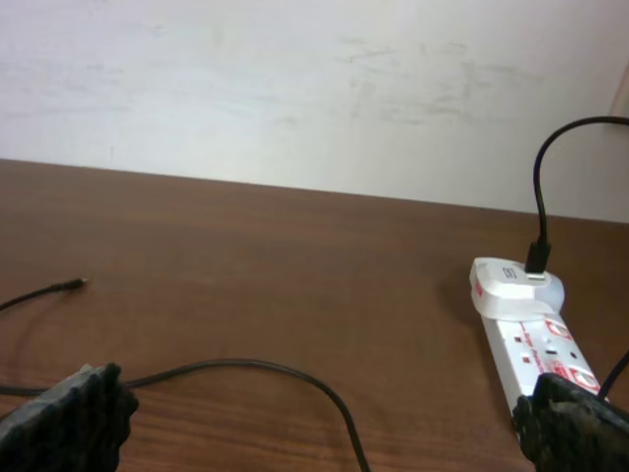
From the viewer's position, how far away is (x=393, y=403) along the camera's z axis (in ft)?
1.001

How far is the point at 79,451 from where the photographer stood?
81mm

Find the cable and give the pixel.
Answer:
[243,362]

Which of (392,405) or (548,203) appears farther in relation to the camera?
(548,203)

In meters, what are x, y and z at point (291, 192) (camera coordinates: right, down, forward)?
(-0.033, -0.064, 0.627)

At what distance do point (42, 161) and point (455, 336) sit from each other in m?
0.649

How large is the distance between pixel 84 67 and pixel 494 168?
0.587m

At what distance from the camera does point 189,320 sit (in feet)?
1.219

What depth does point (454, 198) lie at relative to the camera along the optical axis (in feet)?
2.037

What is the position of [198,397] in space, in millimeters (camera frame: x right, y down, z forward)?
(-81, 114, 301)

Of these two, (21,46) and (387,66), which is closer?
(387,66)

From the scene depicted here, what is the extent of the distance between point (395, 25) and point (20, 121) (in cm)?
55.3

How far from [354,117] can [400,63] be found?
91 millimetres

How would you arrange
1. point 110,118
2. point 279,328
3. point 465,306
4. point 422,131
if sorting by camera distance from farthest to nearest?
point 110,118 → point 422,131 → point 465,306 → point 279,328

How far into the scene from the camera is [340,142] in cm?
60.0

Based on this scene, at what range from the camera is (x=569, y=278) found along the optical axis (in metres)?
0.466

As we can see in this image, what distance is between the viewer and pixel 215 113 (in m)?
0.600

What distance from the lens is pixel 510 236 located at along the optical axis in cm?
54.7
